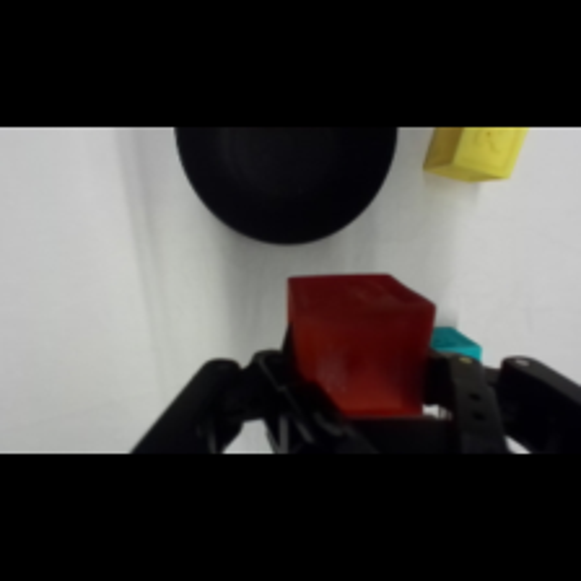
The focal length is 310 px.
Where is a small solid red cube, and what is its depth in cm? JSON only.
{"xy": [364, 341], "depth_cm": 11.9}
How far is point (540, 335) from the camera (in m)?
0.384
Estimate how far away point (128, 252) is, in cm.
32.4
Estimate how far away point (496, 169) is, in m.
0.279
